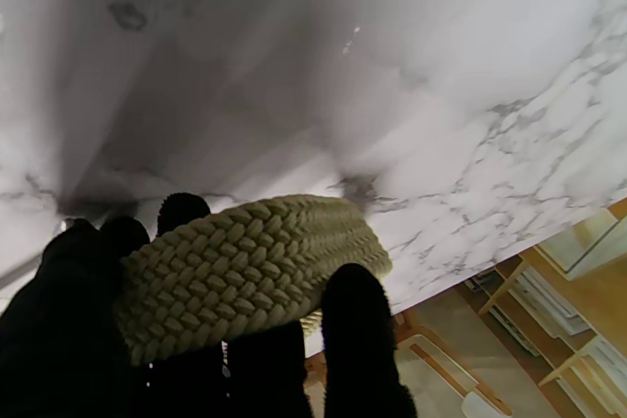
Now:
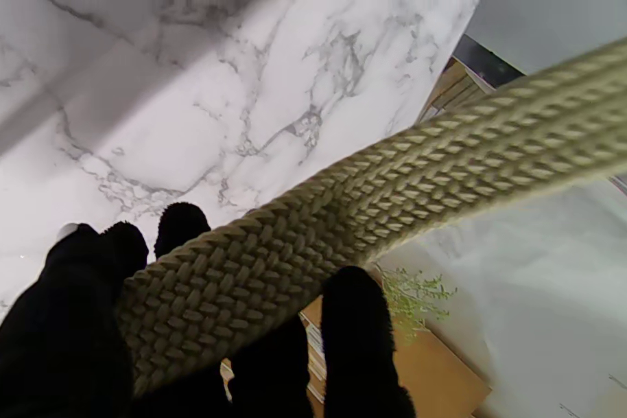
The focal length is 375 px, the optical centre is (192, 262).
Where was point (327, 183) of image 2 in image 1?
moved
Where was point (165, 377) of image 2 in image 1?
moved
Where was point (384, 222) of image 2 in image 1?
moved
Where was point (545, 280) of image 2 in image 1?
out of view
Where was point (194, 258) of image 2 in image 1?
moved
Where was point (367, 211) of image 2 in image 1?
moved
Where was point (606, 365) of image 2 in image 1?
out of view
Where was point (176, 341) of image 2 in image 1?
moved
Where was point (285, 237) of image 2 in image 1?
moved
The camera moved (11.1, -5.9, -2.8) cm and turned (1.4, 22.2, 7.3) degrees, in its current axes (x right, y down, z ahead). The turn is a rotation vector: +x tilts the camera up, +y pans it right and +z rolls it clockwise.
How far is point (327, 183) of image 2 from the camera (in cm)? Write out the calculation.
In image 1: it moved, so can't triangulate
Depth by eye ≈ 11.1 cm
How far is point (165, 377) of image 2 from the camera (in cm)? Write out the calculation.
In image 1: it moved, so can't triangulate
Depth by eye ≈ 10.3 cm
